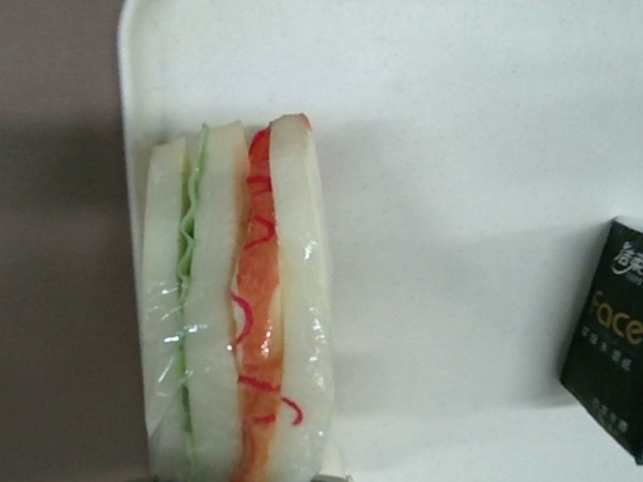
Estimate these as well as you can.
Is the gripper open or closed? Can't tell; it's barely in view
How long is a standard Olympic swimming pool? 50 metres
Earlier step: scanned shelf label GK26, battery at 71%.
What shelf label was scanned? The scanned shelf label was GK26.
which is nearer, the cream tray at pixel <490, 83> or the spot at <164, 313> The spot at <164, 313>.
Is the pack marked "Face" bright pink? No, it's dark, nearly black
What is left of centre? A wrapped sandwich
